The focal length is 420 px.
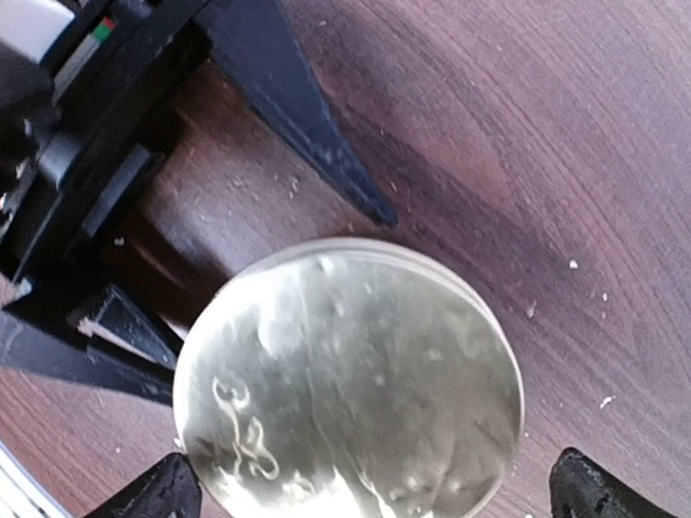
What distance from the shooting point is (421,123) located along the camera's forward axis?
0.144 metres

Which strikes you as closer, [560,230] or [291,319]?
[291,319]

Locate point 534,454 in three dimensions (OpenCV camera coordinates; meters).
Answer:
(0.082, 0.086, 0.156)

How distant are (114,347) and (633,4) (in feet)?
0.817

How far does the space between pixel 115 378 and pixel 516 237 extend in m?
0.144

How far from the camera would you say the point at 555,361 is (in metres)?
0.151

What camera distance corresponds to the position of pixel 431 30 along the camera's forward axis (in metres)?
0.140

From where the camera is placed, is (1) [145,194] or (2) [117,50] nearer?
(2) [117,50]

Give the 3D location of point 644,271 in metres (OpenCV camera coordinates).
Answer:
(0.128, 0.006, 0.146)

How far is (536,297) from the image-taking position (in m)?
0.149

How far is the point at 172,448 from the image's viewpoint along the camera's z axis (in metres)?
0.160

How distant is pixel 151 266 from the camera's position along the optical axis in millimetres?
153

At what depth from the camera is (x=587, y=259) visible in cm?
14.7

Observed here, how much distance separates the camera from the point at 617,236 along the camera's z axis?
0.477ft

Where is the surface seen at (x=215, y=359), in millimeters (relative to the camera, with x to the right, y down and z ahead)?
(-29, 22, 88)

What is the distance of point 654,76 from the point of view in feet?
0.451

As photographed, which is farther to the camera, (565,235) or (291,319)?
(565,235)

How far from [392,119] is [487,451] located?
0.370ft

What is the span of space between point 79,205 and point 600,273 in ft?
0.629

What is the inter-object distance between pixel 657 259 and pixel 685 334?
4.4 centimetres
